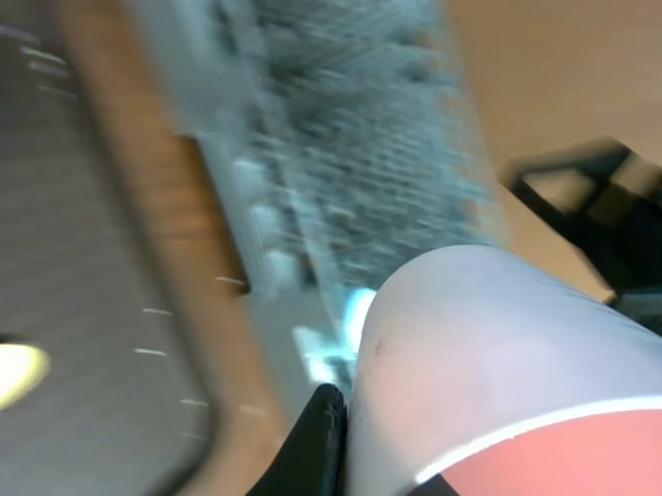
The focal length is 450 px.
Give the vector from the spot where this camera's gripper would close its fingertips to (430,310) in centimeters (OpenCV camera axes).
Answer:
(1.9, -2.0, 0.0)

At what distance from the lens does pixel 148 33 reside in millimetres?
373

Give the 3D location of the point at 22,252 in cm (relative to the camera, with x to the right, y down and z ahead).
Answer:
(-18.9, 0.3, 28.0)

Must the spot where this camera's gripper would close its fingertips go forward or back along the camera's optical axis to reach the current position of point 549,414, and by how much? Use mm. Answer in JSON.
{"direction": "back", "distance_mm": 38}

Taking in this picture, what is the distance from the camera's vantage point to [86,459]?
0.288m

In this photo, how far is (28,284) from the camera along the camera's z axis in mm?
279

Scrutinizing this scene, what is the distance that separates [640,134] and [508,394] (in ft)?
2.753

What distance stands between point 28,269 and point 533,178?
31.6 centimetres

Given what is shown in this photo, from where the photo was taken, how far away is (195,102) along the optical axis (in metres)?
0.368

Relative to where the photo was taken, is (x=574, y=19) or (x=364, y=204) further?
(x=574, y=19)

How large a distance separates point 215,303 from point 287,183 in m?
0.126

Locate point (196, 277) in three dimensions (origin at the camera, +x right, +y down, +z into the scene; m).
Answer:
(-0.114, 0.025, 0.383)

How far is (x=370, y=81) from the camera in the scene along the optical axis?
2.096ft

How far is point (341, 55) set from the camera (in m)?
0.596

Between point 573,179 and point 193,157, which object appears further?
point 193,157

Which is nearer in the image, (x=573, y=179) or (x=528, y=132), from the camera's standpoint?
(x=573, y=179)

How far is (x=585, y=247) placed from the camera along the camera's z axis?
0.271 meters

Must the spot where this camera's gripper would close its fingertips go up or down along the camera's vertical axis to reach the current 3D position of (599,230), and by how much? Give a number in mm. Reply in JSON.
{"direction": "up", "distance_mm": 44}

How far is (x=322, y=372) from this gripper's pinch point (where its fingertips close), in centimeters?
30.3

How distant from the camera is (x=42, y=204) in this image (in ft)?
0.962

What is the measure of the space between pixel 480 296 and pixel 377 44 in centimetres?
63.4

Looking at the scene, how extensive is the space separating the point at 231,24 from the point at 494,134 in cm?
63.9

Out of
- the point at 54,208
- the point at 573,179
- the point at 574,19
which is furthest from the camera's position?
the point at 574,19

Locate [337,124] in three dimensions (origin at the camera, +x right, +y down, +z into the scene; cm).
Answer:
(0.8, -15.7, 57.1)

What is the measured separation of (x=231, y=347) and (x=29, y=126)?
0.225 m

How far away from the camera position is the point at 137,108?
0.364m

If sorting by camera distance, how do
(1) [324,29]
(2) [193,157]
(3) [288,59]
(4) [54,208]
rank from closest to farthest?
(4) [54,208], (2) [193,157], (3) [288,59], (1) [324,29]
